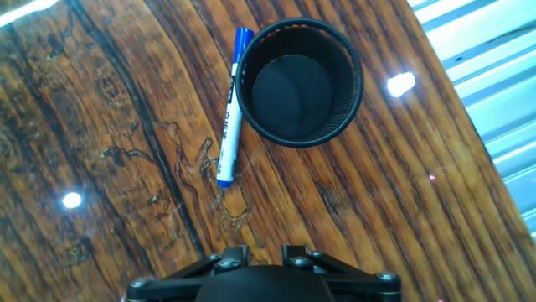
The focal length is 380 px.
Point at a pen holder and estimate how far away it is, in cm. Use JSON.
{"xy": [298, 71], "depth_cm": 35.7}
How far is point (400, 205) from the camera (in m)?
0.36
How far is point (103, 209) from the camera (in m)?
0.36
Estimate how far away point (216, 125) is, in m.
0.36
